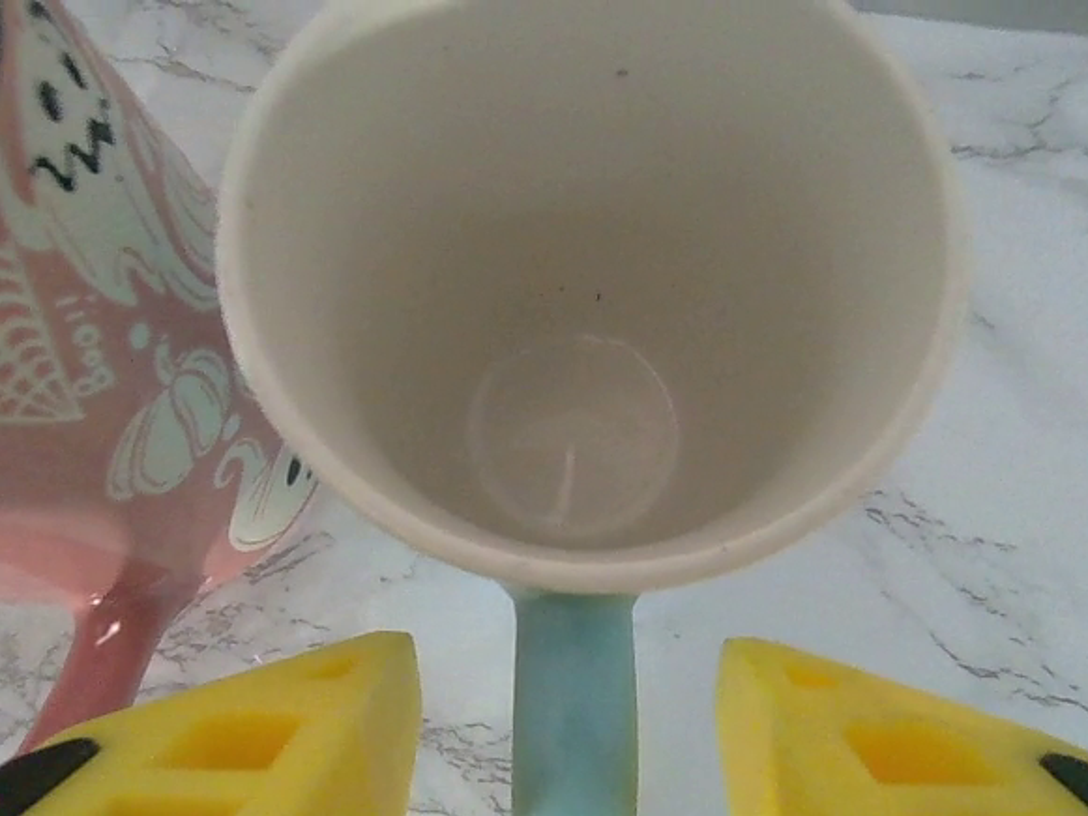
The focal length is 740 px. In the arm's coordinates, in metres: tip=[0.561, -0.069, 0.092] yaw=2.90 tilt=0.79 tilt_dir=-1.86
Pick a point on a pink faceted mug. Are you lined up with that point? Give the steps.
Pink faceted mug: at (130, 476)
Spot straight below the gripper: (556, 664)
Gap right in the picture ≈ -0.062 m
Gap up in the picture ≈ 0.025 m
Picture right, in the arm's axes = (cos(yaw), sin(yaw)) = (cos(2.90), sin(2.90)) = (-0.971, 0.239)
Picture up, in the arm's axes = (-sin(yaw), cos(yaw)) = (-0.239, -0.971)
Move = gap right × picture right + gap up × picture up = -0.062 × (-0.971, 0.239) + 0.025 × (-0.239, -0.971) = (0.054, -0.039) m
Goal = tip + move = (0.561, -0.069) + (0.054, -0.039) = (0.615, -0.108) m
Distance to move = √(0.054² + (-0.039)²) = 0.067 m
Lined up (within 0.02 m)? 0.067 ≥ 0.02, so no
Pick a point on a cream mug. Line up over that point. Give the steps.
Cream mug: at (592, 279)
Spot straight below the gripper: (556, 664)
Gap right in the picture ≈ 0.005 m
Gap up in the picture ≈ 0.068 m
Picture right, in the arm's axes = (cos(yaw), sin(yaw)) = (cos(2.90), sin(2.90)) = (-0.971, 0.239)
Picture up, in the arm's axes = (-sin(yaw), cos(yaw)) = (-0.239, -0.971)
Move = gap right × picture right + gap up × picture up = 0.005 × (-0.971, 0.239) + 0.068 × (-0.239, -0.971) = (-0.021, -0.065) m
Goal = tip + move = (0.561, -0.069) + (-0.021, -0.065) = (0.540, -0.134) m
Distance to move = √((-0.021)² + (-0.065)²) = 0.068 m
Lined up before the move (within 0.02 m)? 0.068 ≥ 0.02, so no
